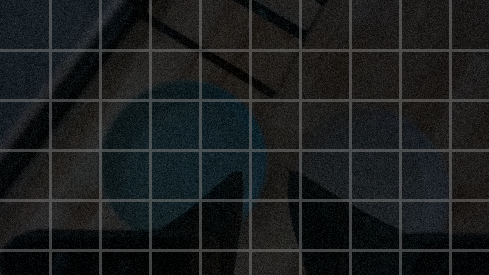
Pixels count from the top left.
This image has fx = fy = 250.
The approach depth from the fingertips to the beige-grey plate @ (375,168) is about 18cm.
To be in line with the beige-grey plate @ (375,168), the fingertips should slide 15cm right.
